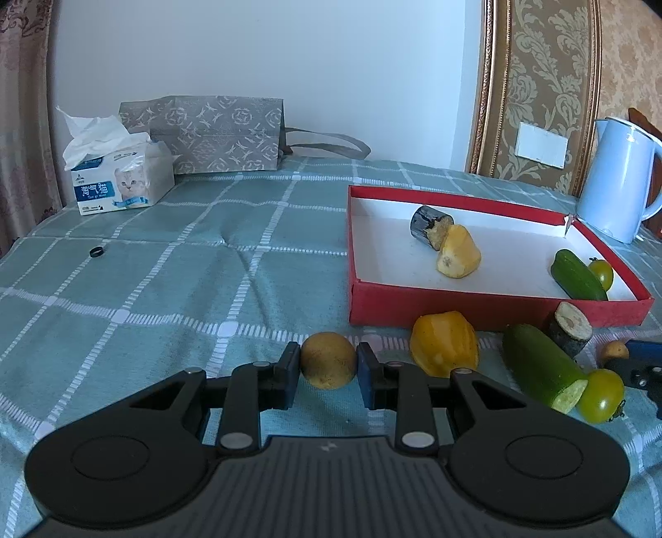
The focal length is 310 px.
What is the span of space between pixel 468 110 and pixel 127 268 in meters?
0.745

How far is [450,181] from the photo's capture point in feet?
1.696

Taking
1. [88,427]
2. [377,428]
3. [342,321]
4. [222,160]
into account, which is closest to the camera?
[88,427]

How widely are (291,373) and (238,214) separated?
0.261 m

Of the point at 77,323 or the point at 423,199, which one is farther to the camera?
the point at 423,199

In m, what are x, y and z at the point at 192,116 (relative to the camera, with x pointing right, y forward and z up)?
(-0.215, 0.407, 0.250)

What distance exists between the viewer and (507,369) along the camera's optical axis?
16.7 cm

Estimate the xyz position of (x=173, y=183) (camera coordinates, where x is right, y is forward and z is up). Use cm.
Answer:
(-23.7, 41.6, 14.0)

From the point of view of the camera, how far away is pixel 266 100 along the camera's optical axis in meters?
0.406

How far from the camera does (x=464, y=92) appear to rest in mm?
613

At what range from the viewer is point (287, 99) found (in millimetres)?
669

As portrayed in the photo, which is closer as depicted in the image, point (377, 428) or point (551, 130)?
point (377, 428)

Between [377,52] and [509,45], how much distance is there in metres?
0.329

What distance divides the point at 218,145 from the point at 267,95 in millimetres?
334

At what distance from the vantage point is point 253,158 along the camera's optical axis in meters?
0.444

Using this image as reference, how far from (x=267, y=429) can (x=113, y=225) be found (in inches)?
12.49

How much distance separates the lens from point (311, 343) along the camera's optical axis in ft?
0.460

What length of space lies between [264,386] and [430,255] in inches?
8.63

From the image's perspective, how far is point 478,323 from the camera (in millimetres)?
188

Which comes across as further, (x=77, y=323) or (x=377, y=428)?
(x=77, y=323)

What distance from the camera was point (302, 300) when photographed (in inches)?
8.53

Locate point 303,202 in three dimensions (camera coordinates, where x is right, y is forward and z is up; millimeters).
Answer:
(-30, 369, 89)

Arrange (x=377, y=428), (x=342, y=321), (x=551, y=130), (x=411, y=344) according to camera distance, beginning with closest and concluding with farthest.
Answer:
(x=377, y=428) → (x=411, y=344) → (x=342, y=321) → (x=551, y=130)
